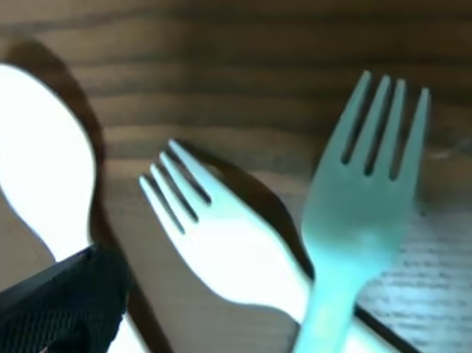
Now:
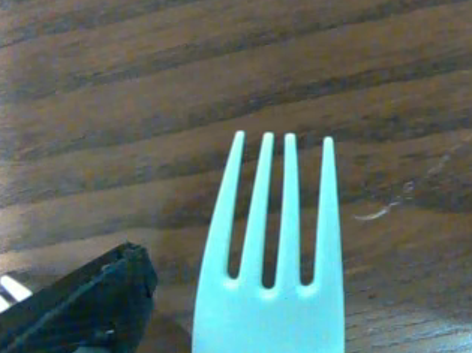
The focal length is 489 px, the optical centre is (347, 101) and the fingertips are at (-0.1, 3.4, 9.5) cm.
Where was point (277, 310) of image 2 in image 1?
[370, 191]
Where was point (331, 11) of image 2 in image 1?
[441, 7]
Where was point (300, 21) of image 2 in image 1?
[417, 10]
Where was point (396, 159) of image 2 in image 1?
[463, 120]
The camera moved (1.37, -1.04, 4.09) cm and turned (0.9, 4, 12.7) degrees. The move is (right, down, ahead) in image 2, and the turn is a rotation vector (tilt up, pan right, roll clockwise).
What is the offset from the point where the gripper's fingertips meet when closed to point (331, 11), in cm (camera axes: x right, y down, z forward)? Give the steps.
Same point in image 1: (441, 7)
Lens distortion: small
With the camera's turn undone = (441, 7) rotated by (-0.9, -4, -12.7) degrees = (384, 1)
Shift in x = 384 − 331 = 53 px
Pixels from centre = 384 − 347 = 37 px
Depth = (focal length × move right − pixels from centre × move ahead) / shift = (489 × 1.37 − 37 × 4.09) / 53 = (669.93 − 151.33) / 53 = 518.6 / 53 = 9.8 cm
Right of the camera = (x − centre x) × depth / focal length = (331 − 347) × 9.8 / 489 = -0.3 cm
Down from the camera = (y − centre y) × depth / focal length = (11 − 101) × 9.8 / 489 = -1.8 cm
Offset = (right, down, depth) − fingertips = (-0.3, -1.8, 9.8) − (-0.1, 3.4, 9.5) = (-0.2, -5.2, 0.3) cm
Between the fingers? no
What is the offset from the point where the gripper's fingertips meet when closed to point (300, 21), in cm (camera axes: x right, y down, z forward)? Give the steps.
Same point in image 1: (417, 10)
Lens distortion: small
With the camera's turn undone = (417, 10) rotated by (-0.9, -4, -12.7) degrees = (362, 9)
Shift in x = 362 − 300 = 62 px
Pixels from centre = 362 − 347 = 15 px
Depth = (focal length × move right − pixels from centre × move ahead) / shift = (489 × 1.37 − 15 × 4.09) / 62 = (669.93 − 61.35) / 62 = 608.58 / 62 = 9.8 cm
Right of the camera = (x − centre x) × depth / focal length = (300 − 347) × 9.8 / 489 = -0.9 cm
Down from the camera = (y − centre y) × depth / focal length = (21 − 101) × 9.8 / 489 = -1.6 cm
Offset = (right, down, depth) − fingertips = (-0.9, -1.6, 9.8) − (-0.1, 3.4, 9.5) = (-0.8, -5.0, 0.3) cm
Between the fingers? no
